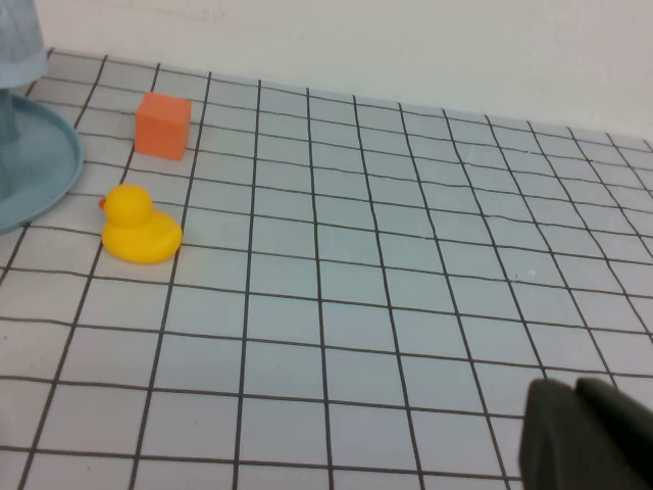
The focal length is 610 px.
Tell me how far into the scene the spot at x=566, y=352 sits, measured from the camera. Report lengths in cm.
40 centimeters

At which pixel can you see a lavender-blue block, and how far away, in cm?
not in the image

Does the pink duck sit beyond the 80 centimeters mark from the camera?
not in frame

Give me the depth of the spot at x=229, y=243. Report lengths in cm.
40 centimeters

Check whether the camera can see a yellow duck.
yep

